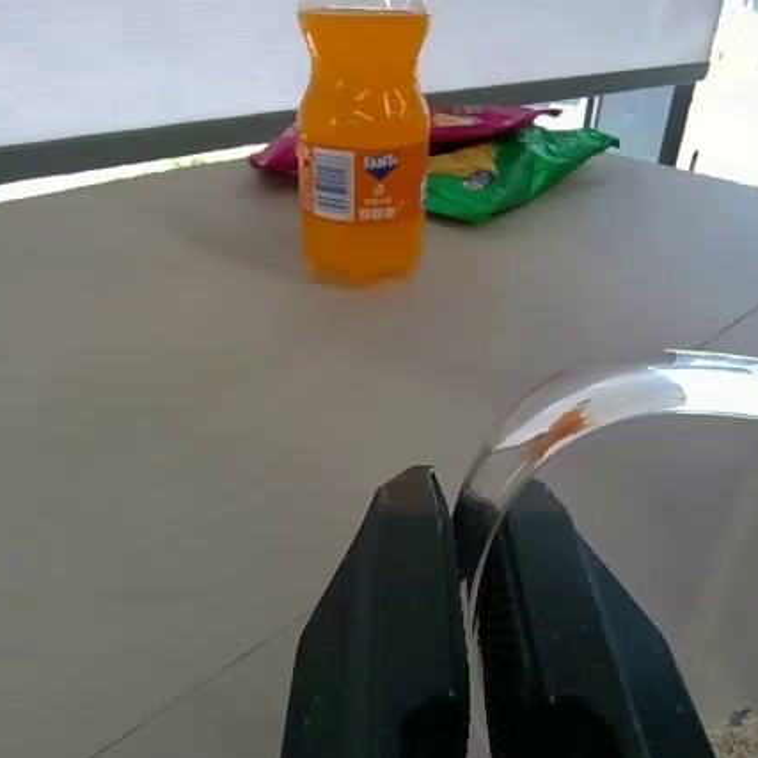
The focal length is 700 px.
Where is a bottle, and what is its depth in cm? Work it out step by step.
Position in the image: (364, 114)
Edge pixels: (299, 142), (426, 142)
Size in the image = 426 - 299 = 127 px
True size ≈ 6.0 cm
Depth = focal length * true size / size in the image = 700 * 6.0 / 127 = 33.1 cm
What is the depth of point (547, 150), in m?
0.497
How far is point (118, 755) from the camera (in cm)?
14.4
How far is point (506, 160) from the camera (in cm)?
46.5
